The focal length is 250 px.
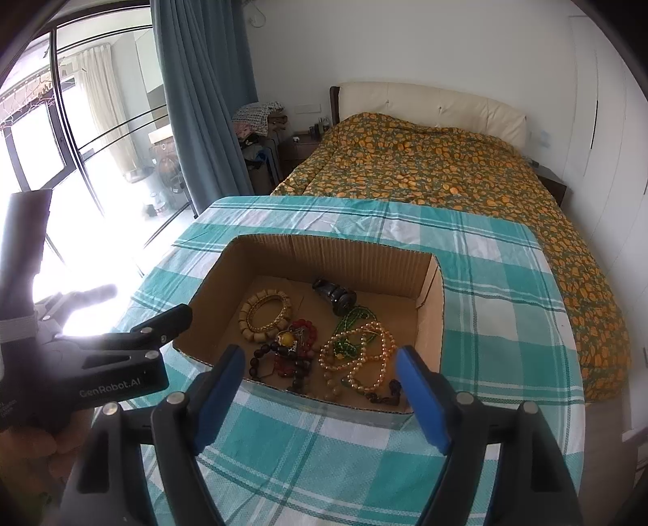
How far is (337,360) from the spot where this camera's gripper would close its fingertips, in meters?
0.19

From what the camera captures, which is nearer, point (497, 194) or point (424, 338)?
point (424, 338)

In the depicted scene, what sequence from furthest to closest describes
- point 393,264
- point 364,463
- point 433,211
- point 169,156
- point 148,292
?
point 169,156 > point 433,211 > point 148,292 > point 393,264 > point 364,463

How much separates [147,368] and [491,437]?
14.6 centimetres

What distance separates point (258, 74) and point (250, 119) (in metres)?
0.62

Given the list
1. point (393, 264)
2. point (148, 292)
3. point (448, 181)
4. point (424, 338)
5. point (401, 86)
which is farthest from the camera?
point (401, 86)

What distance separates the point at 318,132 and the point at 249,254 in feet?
7.25

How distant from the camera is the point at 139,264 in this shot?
1.50m

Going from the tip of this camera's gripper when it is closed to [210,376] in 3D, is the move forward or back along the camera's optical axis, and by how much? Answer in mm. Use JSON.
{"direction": "back", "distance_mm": 37}

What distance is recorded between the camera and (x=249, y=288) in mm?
408

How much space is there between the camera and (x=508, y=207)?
3.251 feet

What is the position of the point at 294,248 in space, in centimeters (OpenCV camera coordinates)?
(-3.6, -4.5, 35.5)

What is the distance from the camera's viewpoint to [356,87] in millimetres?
1601

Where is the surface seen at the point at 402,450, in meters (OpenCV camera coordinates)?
(0.092, 0.189, 0.217)

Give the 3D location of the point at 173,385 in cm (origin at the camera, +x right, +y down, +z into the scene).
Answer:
(-21.4, 15.6, 29.8)

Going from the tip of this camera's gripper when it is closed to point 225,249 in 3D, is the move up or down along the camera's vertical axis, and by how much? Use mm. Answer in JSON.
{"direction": "up", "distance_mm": 82}

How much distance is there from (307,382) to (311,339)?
6.2 cm

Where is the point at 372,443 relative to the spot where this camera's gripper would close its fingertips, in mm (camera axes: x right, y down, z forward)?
(58, 145, 101)

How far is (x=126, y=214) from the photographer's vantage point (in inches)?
86.00

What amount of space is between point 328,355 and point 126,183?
309.4 centimetres

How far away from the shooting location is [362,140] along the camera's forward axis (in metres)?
1.60

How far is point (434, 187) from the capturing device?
1.16m

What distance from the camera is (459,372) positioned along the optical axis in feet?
0.88

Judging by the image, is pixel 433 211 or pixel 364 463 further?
pixel 433 211

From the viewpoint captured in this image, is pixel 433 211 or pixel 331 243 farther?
pixel 433 211

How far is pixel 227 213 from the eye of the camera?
2.020 ft

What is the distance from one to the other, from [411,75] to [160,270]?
2.22 metres
